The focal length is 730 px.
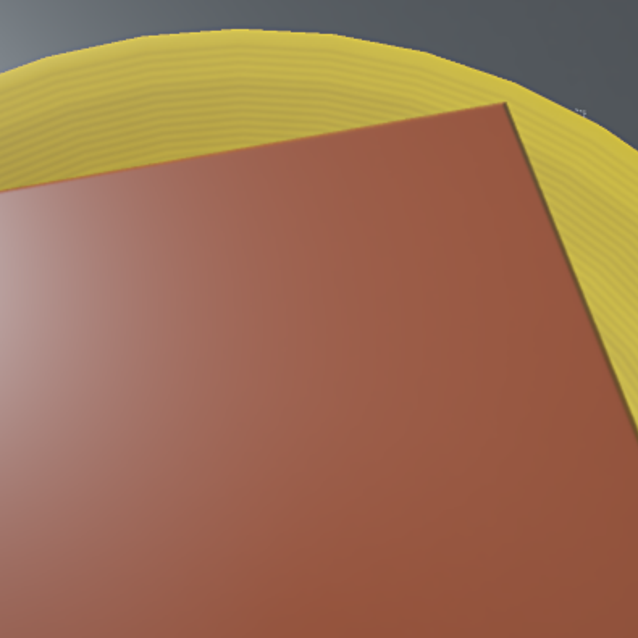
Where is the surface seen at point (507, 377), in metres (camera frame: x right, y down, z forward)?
(0.016, 0.005, 0.060)

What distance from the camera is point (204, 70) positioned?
131mm

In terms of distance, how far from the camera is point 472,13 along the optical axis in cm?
16.7

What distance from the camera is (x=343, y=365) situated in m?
0.060

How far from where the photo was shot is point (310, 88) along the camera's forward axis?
0.433 ft

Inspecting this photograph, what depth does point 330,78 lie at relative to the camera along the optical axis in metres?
0.132

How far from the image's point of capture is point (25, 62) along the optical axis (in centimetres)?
15.7

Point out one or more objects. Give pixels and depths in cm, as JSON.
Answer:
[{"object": "block", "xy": [278, 501], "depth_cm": 5.5}]

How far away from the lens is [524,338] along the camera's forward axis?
0.202ft

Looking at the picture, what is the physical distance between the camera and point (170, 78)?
0.428ft
